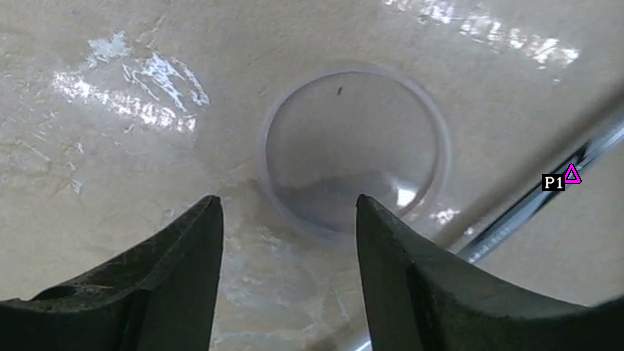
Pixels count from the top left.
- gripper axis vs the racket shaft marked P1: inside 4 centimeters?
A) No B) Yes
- A
